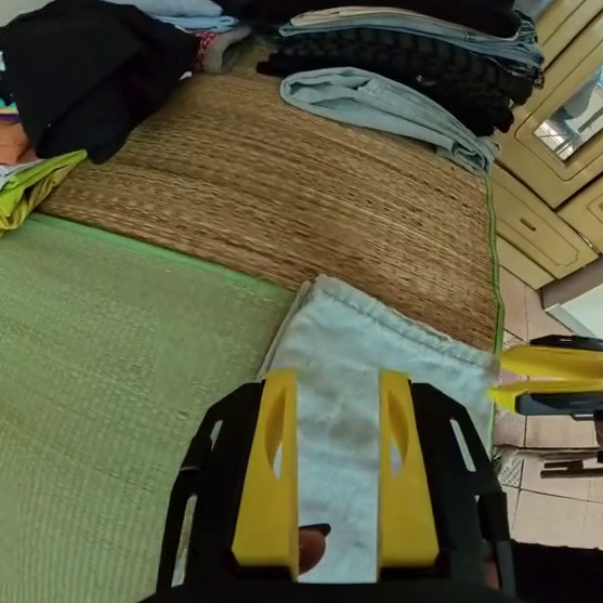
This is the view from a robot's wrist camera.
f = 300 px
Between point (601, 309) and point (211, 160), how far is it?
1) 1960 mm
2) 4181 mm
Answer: 1
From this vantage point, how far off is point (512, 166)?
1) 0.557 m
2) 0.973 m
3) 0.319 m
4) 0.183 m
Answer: 2
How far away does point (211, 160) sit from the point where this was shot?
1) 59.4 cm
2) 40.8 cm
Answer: 2
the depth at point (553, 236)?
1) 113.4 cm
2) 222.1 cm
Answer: 1
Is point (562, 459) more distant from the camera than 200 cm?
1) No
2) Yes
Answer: 1
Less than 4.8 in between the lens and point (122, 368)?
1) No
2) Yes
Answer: 1
